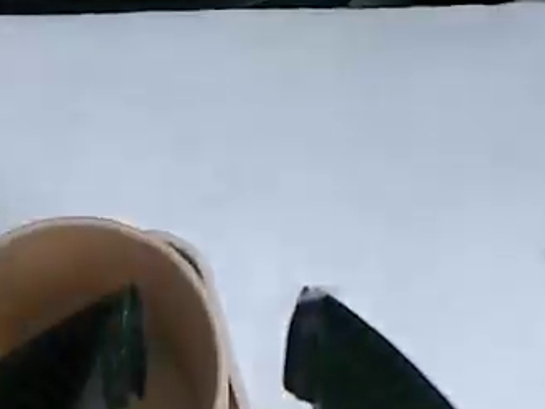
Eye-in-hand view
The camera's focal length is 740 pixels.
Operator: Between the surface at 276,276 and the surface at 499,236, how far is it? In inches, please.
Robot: 4in.
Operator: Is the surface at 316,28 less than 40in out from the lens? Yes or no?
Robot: Yes.
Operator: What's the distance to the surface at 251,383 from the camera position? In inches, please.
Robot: 13in.
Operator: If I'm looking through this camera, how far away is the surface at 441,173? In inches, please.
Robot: 15in.
